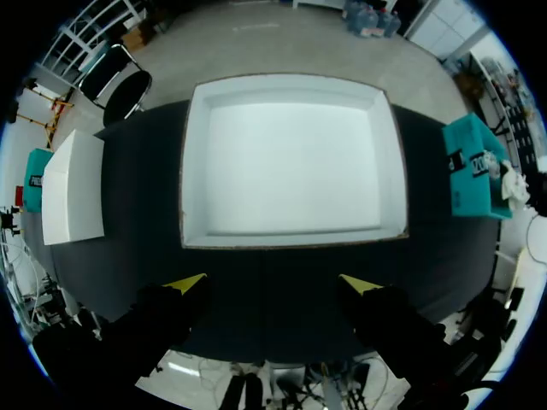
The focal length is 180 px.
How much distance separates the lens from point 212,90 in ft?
0.91

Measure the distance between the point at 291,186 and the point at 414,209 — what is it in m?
0.31

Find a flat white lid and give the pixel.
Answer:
[72,196]

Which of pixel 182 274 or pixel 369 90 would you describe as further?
pixel 182 274

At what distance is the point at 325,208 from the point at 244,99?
0.938ft

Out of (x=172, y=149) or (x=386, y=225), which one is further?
(x=172, y=149)

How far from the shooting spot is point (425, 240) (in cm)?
34.8

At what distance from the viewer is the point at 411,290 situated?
1.140 feet

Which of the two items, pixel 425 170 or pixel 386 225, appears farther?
pixel 425 170

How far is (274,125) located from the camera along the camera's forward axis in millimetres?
347

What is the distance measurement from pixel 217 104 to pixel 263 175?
0.645 feet

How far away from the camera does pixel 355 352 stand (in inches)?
13.67

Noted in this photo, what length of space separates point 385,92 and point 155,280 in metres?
0.66

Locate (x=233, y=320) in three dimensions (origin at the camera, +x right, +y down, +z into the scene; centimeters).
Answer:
(-9.4, 25.1, 34.7)

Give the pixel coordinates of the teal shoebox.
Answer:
(472, 176)

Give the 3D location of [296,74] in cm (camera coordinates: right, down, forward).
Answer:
(3.7, -24.0, 25.2)

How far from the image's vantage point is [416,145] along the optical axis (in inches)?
13.78

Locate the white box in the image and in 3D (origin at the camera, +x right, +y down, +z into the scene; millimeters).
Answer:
(291, 161), at (32, -96, 347)

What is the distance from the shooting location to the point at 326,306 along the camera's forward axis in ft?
1.14

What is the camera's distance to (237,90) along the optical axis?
294mm
